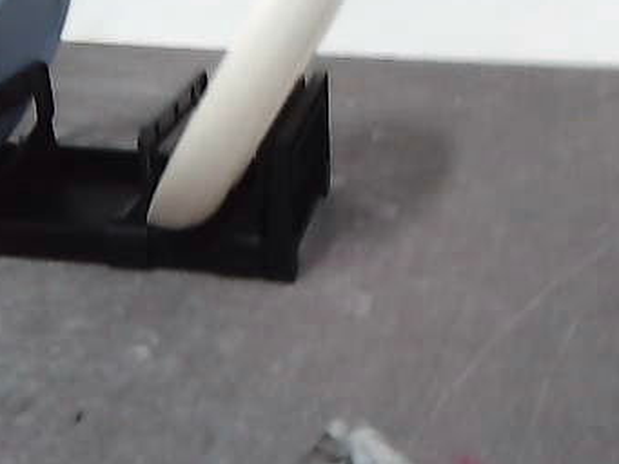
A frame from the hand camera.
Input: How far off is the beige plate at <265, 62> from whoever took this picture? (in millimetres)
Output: 345mm.
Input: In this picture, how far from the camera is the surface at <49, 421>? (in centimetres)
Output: 33.7cm.
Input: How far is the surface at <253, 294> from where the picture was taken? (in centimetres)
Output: 41.8cm.
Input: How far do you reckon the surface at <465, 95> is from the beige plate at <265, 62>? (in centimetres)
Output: 35.5cm.
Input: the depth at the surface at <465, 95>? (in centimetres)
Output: 66.7cm.
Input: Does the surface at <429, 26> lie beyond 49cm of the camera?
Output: Yes.
